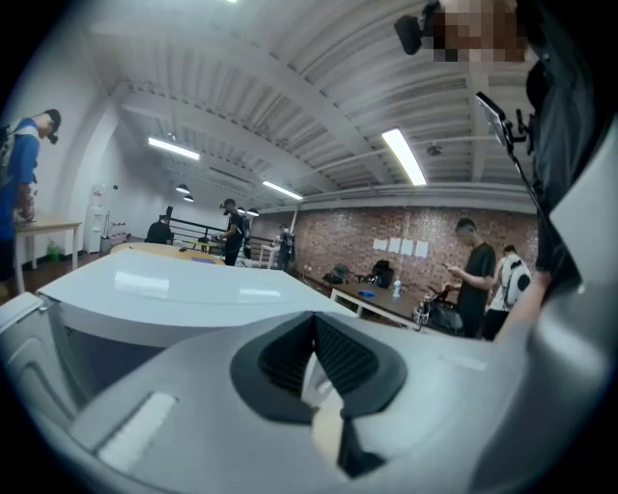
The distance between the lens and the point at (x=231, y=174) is 3.51m.
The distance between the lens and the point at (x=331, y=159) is 2.60m.
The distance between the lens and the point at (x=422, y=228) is 2.19m.
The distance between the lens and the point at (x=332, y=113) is 1.38m.
